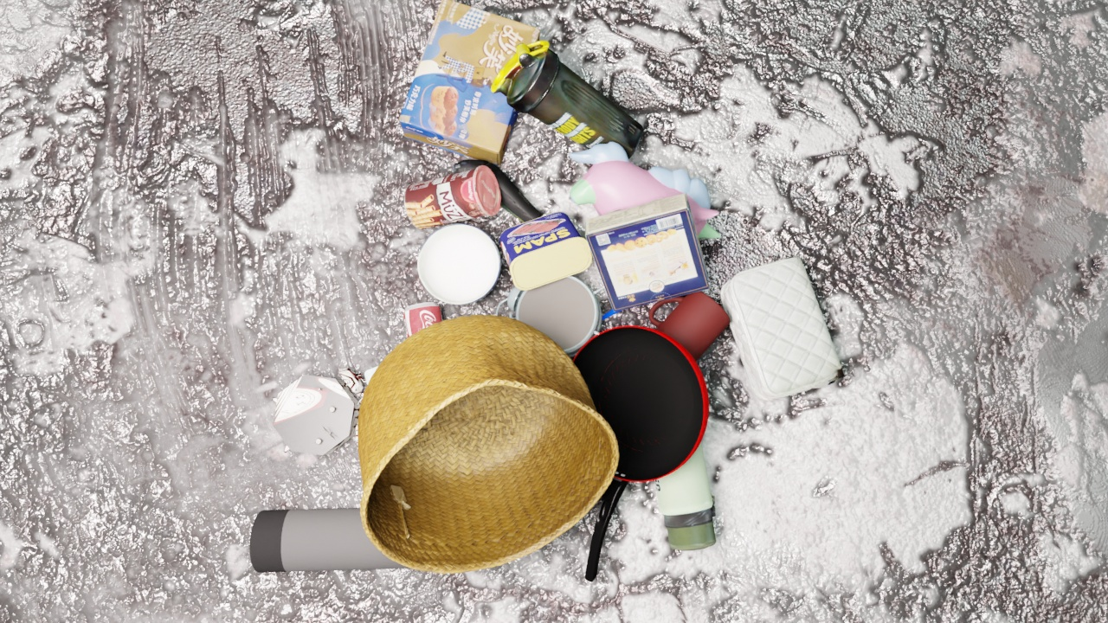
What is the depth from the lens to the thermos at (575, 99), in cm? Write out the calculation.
Edge pixels: (515, 52), (633, 153)
Actual span parallel to the image plane ≈ 22.2 cm
Span in pixels = sqrt((633 - 515)^2 + (153 - 52)^2) = 155 px
Focal length ≈ 790 px
Distance from the camera = focal length * actual span / span in pixels = 790 * 22.2 / 155 = 113.1 cm
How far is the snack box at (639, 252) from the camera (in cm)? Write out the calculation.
Edge pixels: (597, 268), (699, 240)
Actual span parallel to the image plane ≈ 14.8 cm
Span in pixels = sqrt((699 - 597)^2 + (268 - 240)^2) = 106 px
Distance from the camera = focal length * actual span / span in pixels = 790 * 14.8 / 106 = 110.3 cm
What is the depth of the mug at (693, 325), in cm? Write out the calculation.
Edge pixels: (654, 303), (709, 347)
Actual span parallel to the image plane ≈ 10.2 cm
Span in pixels = sqrt((709 - 654)^2 + (347 - 303)^2) = 70 px
Distance from the camera = focal length * actual span / span in pixels = 790 * 10.2 / 70 = 115.1 cm
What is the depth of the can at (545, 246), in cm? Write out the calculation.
Edge pixels: (508, 267), (587, 240)
Actual span parallel to the image plane ≈ 11.9 cm
Span in pixels = sqrt((587 - 508)^2 + (267 - 240)^2) = 83 px
Distance from the camera = focal length * actual span / span in pixels = 790 * 11.9 / 83 = 113.3 cm
